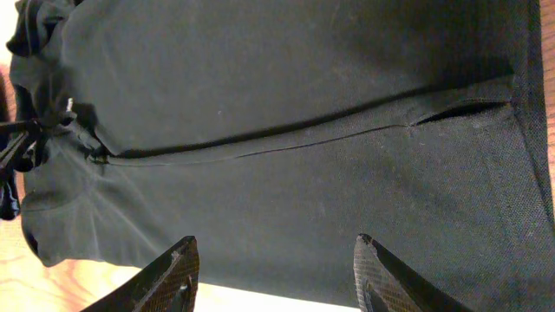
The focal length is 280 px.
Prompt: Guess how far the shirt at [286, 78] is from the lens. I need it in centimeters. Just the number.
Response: 20.2

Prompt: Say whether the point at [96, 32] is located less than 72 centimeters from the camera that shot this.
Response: Yep.

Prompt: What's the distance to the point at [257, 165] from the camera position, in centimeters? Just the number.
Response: 22.7

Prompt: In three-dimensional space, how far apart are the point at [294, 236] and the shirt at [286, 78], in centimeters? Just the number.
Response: 12.1

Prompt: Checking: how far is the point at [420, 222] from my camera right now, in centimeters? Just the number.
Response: 17.5

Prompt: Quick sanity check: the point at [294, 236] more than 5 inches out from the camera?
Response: Yep.

